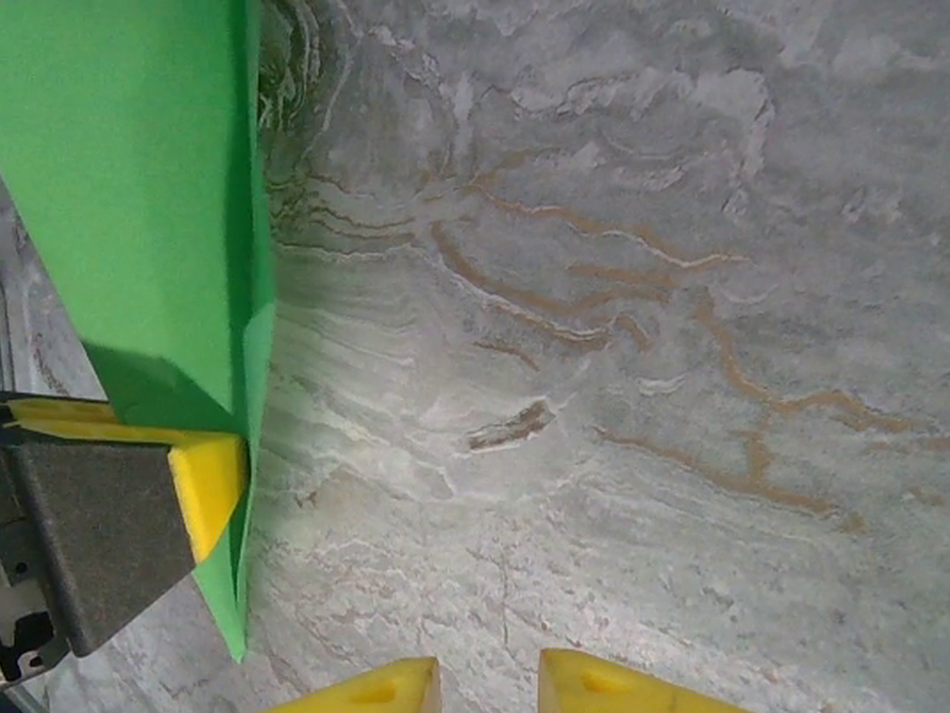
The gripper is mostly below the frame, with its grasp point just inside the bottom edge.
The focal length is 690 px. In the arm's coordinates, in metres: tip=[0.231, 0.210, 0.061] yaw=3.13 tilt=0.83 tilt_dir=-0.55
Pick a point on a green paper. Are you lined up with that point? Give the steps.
Green paper: at (114, 107)
Spot straight below the gripper: (663, 603)
Error right in the picture ≈ -0.115 m
Error up in the picture ≈ 0.109 m
Picture right, in the arm's axes = (cos(yaw), sin(yaw)) = (cos(3.13), sin(3.13)) = (-1.000, 0.012)
Picture up, in the arm's axes = (-sin(yaw), cos(yaw)) = (-0.012, -1.000)
Move = error right · picture right + error up · picture up = -0.115 · (-1.000, 0.012) + 0.109 · (-0.012, -1.000) = (0.114, -0.110) m
New position = tip + move = (0.231, 0.210) + (0.114, -0.110) = (0.345, 0.100) m
Length of the move = √(0.114² + (-0.110)²) = 0.158 m
Lined up (within 0.02 m)? 0.158 ≥ 0.02, so no
